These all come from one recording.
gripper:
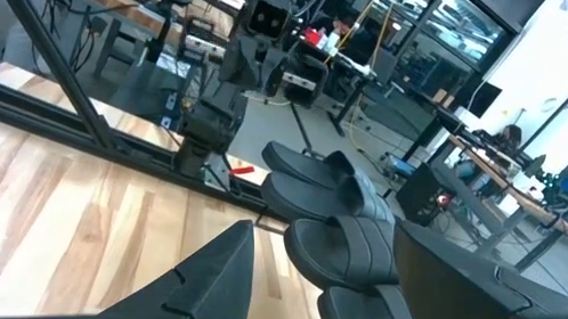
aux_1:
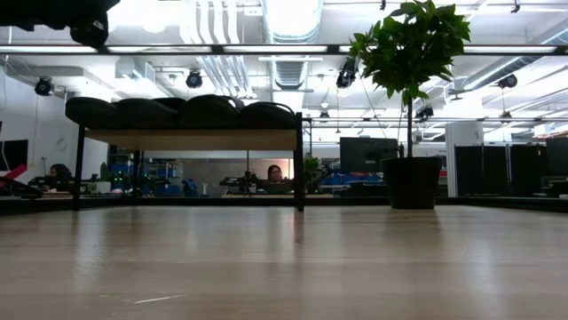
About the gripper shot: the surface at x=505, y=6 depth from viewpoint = 479cm
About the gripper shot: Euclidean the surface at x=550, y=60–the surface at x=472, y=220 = 282cm
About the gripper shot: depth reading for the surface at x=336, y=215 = 49cm
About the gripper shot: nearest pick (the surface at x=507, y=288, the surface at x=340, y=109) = the surface at x=507, y=288
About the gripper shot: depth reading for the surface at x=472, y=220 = 342cm
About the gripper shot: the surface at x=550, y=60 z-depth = 470cm
